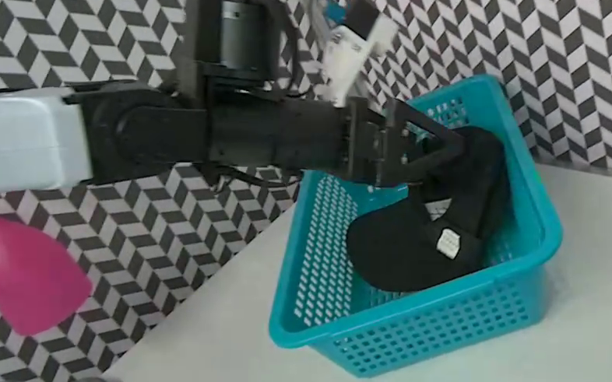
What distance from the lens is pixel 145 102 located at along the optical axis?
0.371 metres

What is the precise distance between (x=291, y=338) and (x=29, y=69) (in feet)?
1.439

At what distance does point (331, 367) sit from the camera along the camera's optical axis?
536 mm

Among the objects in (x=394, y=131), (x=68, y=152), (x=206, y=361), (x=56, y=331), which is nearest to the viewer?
(x=68, y=152)

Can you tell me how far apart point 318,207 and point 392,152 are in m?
0.201

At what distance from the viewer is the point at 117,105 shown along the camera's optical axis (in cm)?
36.2

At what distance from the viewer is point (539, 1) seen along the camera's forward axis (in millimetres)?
506

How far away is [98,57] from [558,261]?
1.930 feet

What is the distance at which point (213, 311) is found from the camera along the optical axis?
0.702m

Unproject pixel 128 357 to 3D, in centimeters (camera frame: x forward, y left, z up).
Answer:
(71.7, 21.7, -19.4)

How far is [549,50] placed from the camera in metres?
0.535

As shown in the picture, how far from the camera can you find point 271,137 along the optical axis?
40.9cm

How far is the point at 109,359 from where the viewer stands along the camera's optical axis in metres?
0.774

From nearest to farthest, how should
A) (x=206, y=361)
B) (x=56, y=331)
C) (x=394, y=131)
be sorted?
(x=394, y=131)
(x=206, y=361)
(x=56, y=331)

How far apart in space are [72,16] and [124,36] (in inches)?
2.45

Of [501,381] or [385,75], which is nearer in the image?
[501,381]

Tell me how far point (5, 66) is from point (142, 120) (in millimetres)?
368

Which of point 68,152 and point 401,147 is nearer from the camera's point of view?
point 68,152

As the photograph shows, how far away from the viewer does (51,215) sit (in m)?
0.691

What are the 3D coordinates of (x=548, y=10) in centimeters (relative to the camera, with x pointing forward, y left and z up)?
(50.5, -25.5, 17.6)

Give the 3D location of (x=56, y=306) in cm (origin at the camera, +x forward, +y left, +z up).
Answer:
(60.4, 25.6, -11.0)

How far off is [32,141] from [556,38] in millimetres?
483

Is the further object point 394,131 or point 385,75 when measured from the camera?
point 385,75
